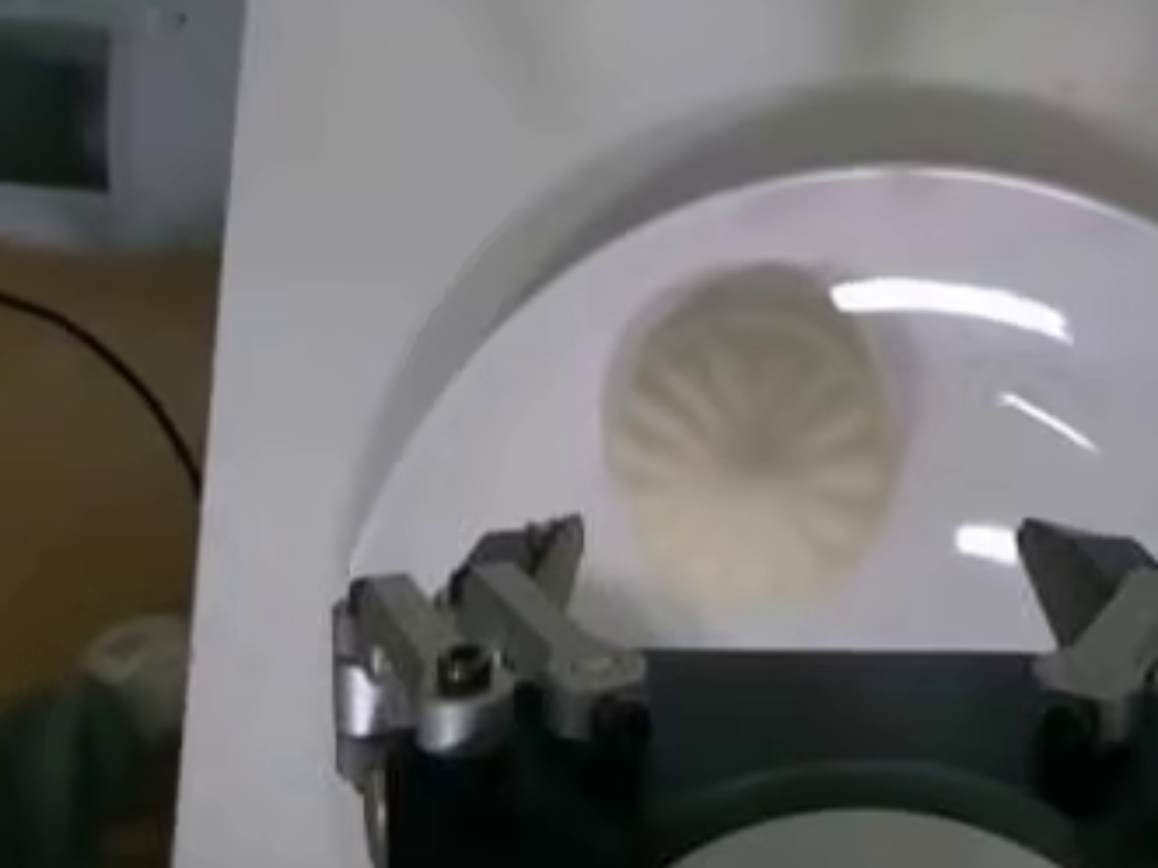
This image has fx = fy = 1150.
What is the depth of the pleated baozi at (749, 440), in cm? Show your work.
Real span ~ 8.9 cm
Opposite edges: (728, 270), (770, 606)
Span in the image = sqrt((770 - 728)**2 + (606 - 270)**2) = 339 px
Depth = focal length * real span / span in the image = 1150 * 8.9 / 339 = 30.2 cm
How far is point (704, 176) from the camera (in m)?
0.333
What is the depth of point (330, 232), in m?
0.334
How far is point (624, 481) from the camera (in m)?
0.293
